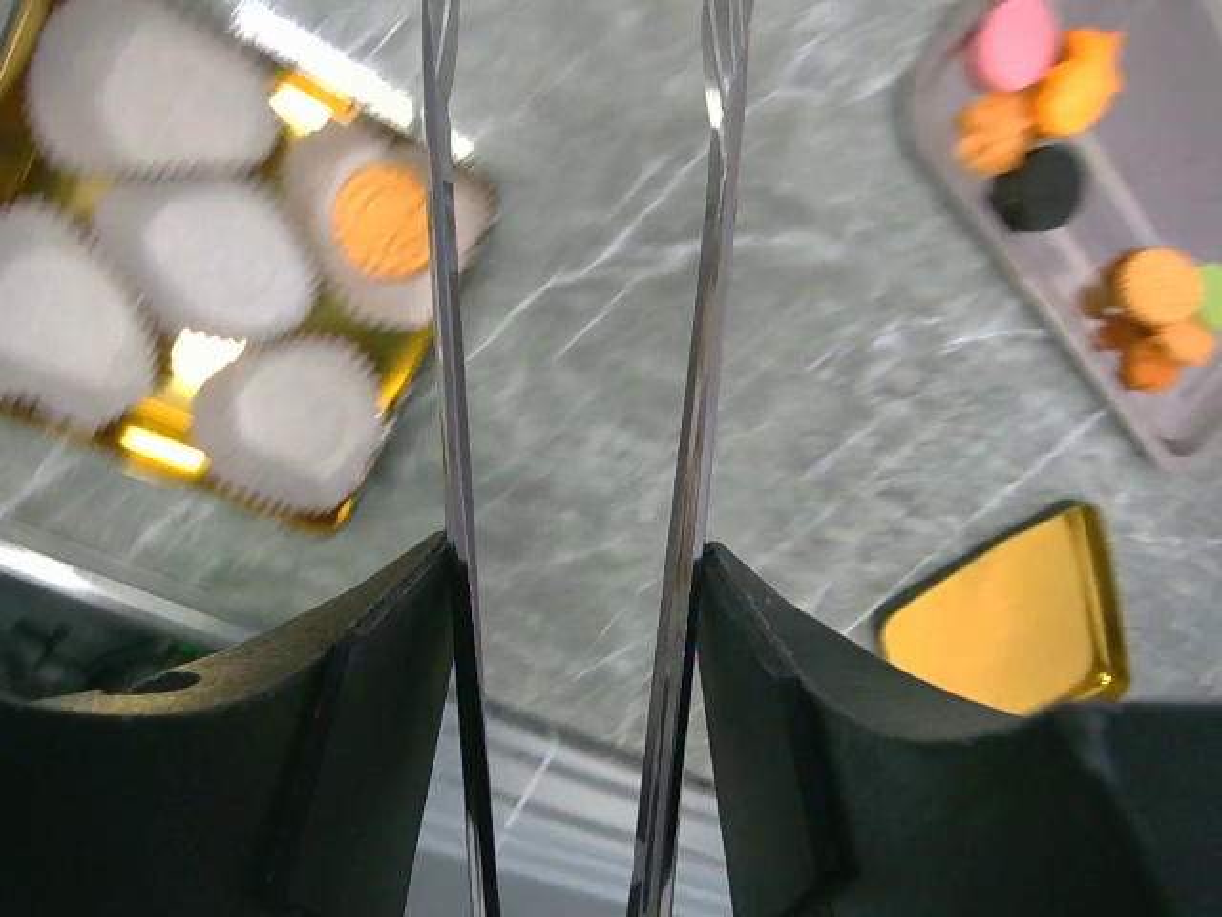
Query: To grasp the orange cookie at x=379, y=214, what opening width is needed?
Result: 1.6 inches
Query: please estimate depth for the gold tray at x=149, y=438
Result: 12.8 inches
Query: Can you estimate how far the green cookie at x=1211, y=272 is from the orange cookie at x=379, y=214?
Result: 19.4 inches
